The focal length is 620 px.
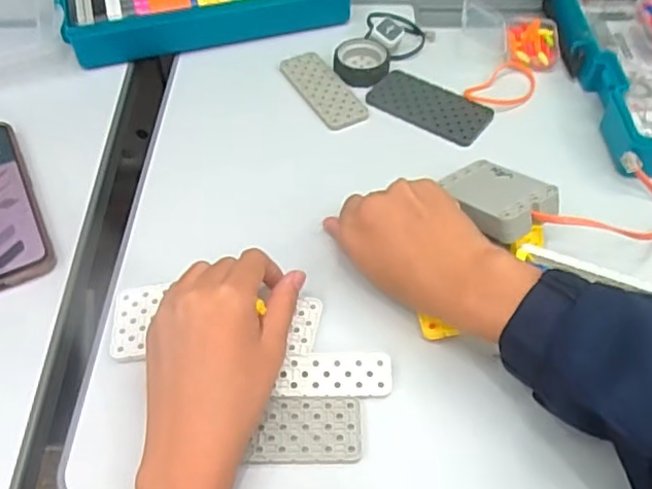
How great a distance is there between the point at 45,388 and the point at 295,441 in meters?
0.15

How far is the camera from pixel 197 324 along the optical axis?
0.33 metres

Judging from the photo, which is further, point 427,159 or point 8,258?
point 427,159

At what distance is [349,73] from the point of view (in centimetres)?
54.2

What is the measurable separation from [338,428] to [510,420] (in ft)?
0.32

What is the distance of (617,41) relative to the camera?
0.57 meters

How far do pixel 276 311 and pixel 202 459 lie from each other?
93 millimetres

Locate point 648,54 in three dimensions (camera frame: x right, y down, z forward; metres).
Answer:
(0.287, -0.170, 0.553)

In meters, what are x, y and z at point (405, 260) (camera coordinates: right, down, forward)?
(0.047, 0.010, 0.364)

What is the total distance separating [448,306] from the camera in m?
0.35

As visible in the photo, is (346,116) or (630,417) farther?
(346,116)

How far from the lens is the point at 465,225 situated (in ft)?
1.17

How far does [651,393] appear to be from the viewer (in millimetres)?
274

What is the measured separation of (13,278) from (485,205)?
310 mm

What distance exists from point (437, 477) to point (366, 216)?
0.507 ft

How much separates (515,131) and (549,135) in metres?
0.03

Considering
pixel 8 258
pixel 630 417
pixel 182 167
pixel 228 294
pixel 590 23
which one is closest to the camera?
pixel 630 417

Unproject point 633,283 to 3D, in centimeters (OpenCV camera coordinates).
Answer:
(19.0, 2.4, 38.4)

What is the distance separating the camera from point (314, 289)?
0.41 metres

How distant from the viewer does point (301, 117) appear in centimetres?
51.1

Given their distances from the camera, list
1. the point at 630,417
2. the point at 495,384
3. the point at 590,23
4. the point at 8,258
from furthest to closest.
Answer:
the point at 590,23, the point at 8,258, the point at 495,384, the point at 630,417

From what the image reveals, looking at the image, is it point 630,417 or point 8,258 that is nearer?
point 630,417

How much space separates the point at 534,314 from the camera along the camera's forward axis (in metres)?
0.32
